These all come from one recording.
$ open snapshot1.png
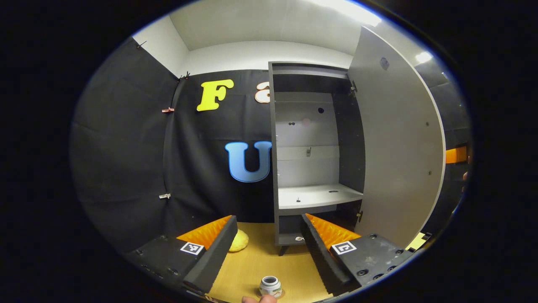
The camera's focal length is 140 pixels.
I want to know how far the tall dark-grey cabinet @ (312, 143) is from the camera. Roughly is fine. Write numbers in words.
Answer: twenty-six inches
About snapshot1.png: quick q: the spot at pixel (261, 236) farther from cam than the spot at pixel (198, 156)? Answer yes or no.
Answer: no
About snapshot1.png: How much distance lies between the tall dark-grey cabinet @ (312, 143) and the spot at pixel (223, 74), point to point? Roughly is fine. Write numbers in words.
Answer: thirty-six inches
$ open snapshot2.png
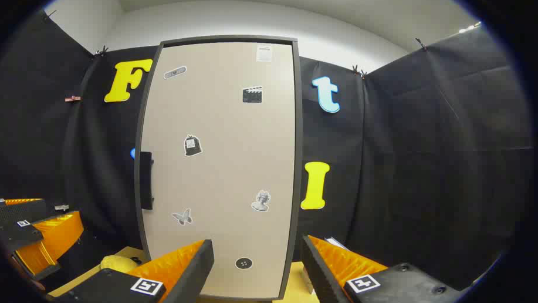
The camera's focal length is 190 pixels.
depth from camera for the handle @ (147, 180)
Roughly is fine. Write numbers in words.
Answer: fifteen inches
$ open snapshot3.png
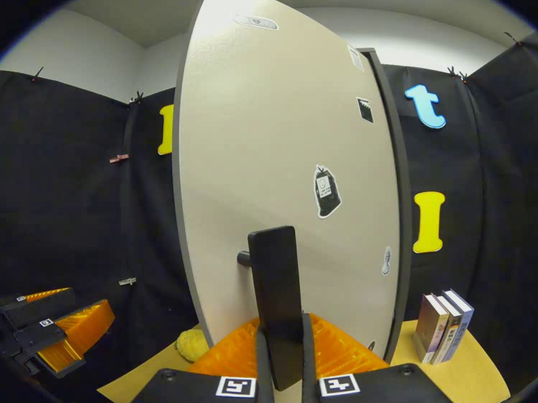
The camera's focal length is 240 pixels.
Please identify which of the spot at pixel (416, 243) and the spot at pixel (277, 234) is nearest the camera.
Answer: the spot at pixel (277, 234)
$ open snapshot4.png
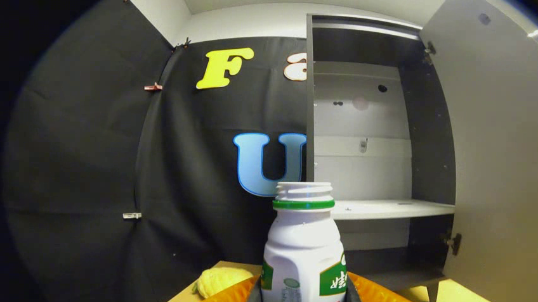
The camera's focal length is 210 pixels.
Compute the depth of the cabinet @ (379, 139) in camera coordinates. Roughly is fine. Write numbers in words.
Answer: twenty-three inches
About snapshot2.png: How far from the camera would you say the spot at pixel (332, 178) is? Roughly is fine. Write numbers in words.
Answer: forty-three inches
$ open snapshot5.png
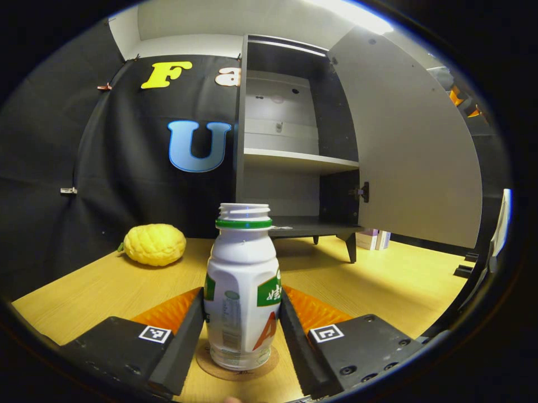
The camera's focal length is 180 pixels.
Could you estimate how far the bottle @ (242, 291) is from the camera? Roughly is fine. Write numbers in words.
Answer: four inches
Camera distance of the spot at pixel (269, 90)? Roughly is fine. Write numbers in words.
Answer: twenty-five inches
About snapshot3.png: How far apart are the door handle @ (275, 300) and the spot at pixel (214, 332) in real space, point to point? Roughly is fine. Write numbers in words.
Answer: two inches
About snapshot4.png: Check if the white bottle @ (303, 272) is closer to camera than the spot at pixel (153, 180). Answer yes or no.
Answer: yes
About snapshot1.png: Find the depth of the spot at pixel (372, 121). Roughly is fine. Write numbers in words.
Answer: thirteen inches
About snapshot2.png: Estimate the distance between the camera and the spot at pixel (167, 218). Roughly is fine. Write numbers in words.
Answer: fifteen inches
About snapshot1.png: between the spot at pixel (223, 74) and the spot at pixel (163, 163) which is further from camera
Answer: the spot at pixel (223, 74)
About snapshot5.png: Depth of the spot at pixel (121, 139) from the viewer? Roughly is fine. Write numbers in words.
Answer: twenty-two inches
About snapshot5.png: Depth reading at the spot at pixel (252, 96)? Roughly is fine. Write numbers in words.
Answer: twenty-four inches
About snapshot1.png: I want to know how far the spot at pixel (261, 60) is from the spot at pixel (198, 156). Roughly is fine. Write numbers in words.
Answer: forty-two inches
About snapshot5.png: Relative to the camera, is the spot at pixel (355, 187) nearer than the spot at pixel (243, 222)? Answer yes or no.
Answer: no
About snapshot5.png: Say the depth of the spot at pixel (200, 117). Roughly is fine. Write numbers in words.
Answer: twenty-eight inches
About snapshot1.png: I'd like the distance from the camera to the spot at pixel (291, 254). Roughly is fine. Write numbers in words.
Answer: seventeen inches
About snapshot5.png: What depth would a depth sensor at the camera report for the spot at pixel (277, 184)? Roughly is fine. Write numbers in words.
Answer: twenty-five inches
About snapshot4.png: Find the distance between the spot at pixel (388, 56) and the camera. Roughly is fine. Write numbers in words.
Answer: twenty-two inches
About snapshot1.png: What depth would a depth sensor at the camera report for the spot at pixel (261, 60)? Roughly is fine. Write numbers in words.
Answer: thirty-seven inches
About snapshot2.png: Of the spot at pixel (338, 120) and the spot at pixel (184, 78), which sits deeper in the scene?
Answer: the spot at pixel (338, 120)
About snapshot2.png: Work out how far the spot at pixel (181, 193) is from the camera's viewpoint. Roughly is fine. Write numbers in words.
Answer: sixteen inches
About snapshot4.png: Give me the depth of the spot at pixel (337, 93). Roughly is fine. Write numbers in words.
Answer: twenty-six inches
